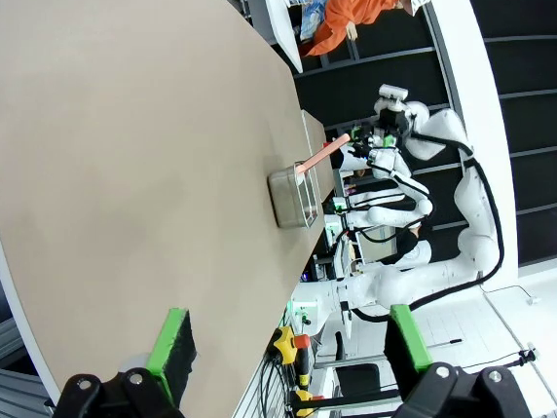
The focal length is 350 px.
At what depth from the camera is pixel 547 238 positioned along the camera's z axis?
3.83 meters

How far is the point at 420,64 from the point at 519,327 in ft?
12.15

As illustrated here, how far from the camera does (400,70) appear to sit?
4596 millimetres

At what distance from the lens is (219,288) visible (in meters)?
0.38

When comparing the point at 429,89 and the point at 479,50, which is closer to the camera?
the point at 479,50

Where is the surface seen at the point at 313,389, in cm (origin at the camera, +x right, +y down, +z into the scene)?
(12.7, 67.0, 119.7)

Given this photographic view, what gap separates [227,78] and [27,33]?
1.294 ft

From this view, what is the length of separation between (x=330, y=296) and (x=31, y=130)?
3.476 feet

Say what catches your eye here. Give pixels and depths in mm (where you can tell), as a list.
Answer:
- pink-handled roller (325,153)
- small steel pan (295,195): 626 mm
- table (122,153): 265 mm

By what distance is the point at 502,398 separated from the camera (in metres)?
0.08

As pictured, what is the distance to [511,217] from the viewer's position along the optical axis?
406.2 cm

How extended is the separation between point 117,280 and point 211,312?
143 mm

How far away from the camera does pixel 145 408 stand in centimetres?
8.3

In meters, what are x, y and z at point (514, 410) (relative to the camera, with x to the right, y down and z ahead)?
(0.070, 0.059, 0.075)

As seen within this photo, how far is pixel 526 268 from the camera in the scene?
400.8 centimetres

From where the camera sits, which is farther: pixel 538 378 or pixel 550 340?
pixel 550 340

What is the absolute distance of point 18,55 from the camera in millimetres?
164

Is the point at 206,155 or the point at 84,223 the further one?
the point at 206,155
